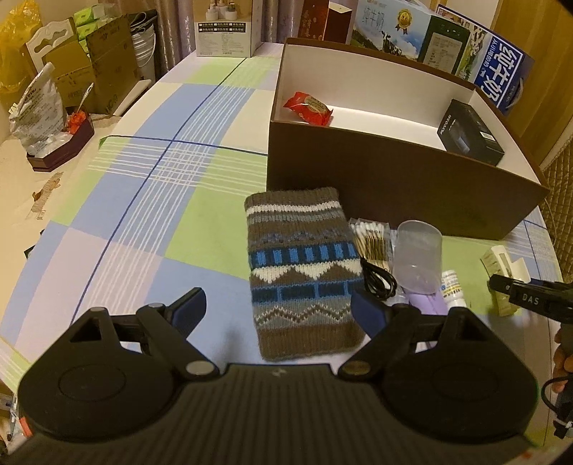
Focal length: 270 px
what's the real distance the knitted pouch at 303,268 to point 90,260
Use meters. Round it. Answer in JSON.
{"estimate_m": 0.23}
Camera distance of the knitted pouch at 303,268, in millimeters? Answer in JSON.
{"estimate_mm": 200}
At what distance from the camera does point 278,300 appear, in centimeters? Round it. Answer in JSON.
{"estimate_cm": 19}
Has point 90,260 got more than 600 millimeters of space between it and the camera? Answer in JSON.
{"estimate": false}
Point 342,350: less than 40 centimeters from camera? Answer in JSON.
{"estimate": true}
